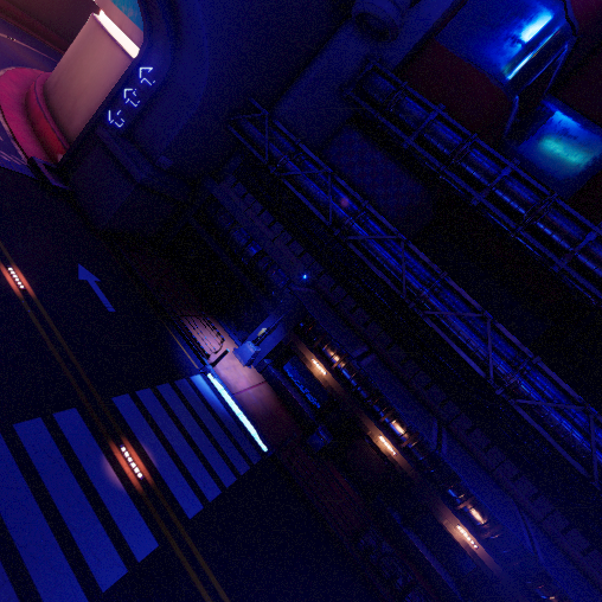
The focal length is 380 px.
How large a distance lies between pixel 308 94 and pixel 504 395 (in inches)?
751

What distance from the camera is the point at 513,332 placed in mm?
27111

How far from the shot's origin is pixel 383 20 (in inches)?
676

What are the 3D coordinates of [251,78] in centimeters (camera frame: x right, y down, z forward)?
(-263, -1192, 1969)

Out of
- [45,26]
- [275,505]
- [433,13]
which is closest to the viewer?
[275,505]

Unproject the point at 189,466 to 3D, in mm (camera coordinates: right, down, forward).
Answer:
(-3760, 5523, 13066)

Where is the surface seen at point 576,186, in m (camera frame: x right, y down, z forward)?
(19.74, -8.23, 26.74)

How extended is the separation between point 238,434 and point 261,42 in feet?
61.3

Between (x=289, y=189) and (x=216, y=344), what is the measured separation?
949 centimetres

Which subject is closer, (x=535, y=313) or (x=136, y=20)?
(x=136, y=20)

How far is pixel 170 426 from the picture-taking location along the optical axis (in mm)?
13780

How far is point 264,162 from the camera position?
64.9ft

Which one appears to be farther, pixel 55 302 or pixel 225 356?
pixel 225 356

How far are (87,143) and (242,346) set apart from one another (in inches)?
570

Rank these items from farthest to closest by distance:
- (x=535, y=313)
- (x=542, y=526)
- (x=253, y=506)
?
1. (x=535, y=313)
2. (x=542, y=526)
3. (x=253, y=506)

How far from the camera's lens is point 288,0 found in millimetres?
17543

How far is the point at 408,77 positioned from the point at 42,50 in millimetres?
43203

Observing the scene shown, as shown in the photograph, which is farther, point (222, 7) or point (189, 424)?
point (222, 7)

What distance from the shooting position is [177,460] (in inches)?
507

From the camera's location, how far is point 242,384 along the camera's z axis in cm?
1915

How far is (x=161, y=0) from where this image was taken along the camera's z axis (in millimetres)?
16226

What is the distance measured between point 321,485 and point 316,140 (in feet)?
63.5

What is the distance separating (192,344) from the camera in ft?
60.8
